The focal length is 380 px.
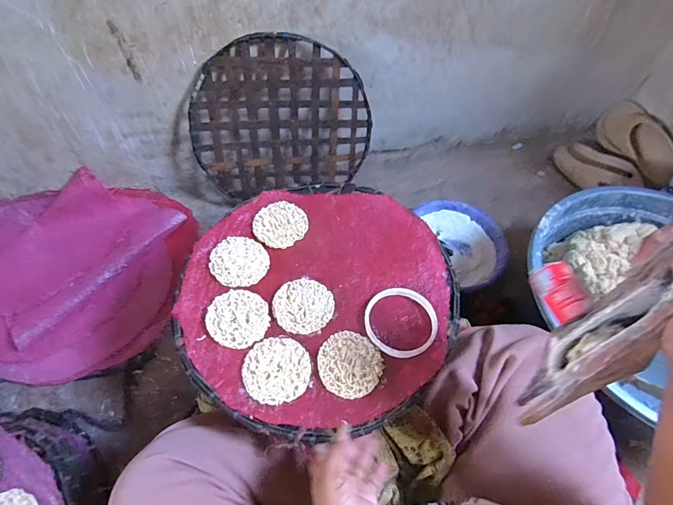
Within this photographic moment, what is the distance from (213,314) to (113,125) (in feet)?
1.492

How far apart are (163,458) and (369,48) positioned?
0.702 m

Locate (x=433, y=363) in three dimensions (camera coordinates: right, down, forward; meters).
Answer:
(0.112, 0.129, 0.445)

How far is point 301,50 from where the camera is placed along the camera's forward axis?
25.74 inches

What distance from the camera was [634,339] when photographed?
0.270 meters

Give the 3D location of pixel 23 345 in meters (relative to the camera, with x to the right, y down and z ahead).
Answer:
(-0.530, 0.157, 0.650)

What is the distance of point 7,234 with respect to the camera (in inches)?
29.92

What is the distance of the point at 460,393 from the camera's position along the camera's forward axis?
46.7 cm

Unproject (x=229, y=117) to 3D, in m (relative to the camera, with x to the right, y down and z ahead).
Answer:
(-0.199, -0.250, 0.712)

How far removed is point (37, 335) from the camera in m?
0.654

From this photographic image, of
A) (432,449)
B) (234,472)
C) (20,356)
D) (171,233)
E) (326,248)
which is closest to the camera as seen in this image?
(234,472)

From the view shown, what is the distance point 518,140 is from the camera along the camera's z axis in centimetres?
93.0

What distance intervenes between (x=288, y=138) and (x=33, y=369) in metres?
0.600

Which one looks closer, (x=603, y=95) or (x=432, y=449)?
(x=432, y=449)

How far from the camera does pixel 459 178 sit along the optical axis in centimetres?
89.8

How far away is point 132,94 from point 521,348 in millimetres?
719

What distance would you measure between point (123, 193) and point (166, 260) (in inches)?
6.83

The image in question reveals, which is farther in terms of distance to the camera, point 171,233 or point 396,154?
point 396,154

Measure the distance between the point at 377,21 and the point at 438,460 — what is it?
0.678 m

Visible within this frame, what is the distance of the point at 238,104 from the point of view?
27.55 inches

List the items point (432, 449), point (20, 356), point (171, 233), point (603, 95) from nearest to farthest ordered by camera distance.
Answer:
point (432, 449) < point (20, 356) < point (171, 233) < point (603, 95)

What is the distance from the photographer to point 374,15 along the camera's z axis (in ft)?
2.137
